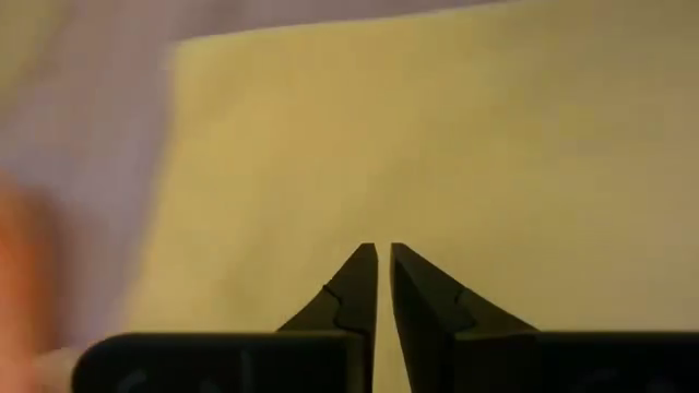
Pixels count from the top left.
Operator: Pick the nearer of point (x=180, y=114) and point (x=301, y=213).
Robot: point (x=301, y=213)
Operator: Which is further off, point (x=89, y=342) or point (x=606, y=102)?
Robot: point (x=89, y=342)
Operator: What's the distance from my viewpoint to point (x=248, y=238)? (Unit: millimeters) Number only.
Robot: 170
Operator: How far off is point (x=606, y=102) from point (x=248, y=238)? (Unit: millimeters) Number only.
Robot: 170
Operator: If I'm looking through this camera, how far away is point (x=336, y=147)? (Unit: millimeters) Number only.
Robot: 171
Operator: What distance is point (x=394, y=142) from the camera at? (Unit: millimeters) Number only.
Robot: 164
